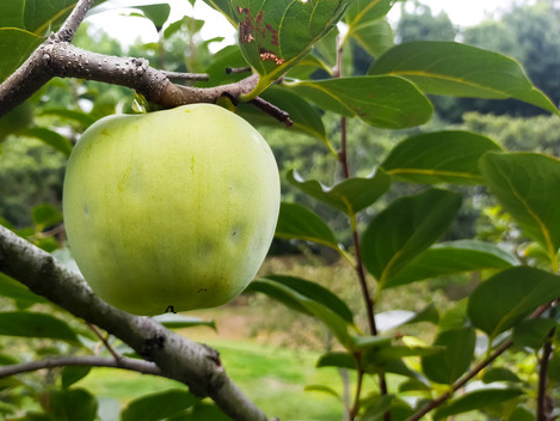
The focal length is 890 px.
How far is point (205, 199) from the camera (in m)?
0.284
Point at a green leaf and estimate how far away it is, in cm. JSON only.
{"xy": [369, 99], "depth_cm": 36.7}
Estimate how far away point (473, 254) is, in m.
0.488
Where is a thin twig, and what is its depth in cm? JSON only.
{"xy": [186, 75], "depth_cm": 30.9}
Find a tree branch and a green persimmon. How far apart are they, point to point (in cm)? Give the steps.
Tree branch: pixel (43, 73), depth ≈ 28.4 cm
Green persimmon: pixel (171, 207), depth ≈ 28.2 cm
Difference in the image plane ≈ 5.9 cm
Depth difference = 28.4 − 28.2 = 0.2 cm
Total distance = √(difference in the image plane² + depth difference²) = √(5.9² + 0.2²) = 5.9 cm
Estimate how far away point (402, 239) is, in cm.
47.2
